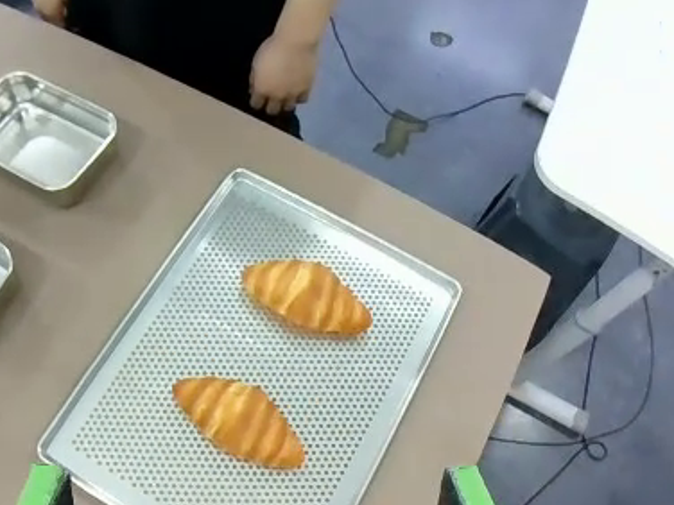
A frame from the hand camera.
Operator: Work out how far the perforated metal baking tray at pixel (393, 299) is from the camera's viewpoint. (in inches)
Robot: The perforated metal baking tray at pixel (393, 299) sits about 28.9 in away.
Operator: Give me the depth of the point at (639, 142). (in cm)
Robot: The camera is 93.0 cm from the point at (639, 142).
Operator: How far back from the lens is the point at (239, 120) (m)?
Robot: The depth is 0.814 m.
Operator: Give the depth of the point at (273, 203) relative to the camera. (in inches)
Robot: 30.1 in, roughly.
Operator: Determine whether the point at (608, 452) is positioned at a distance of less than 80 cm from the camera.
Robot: no
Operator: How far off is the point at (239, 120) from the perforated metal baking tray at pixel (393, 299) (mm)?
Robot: It's about 302 mm.
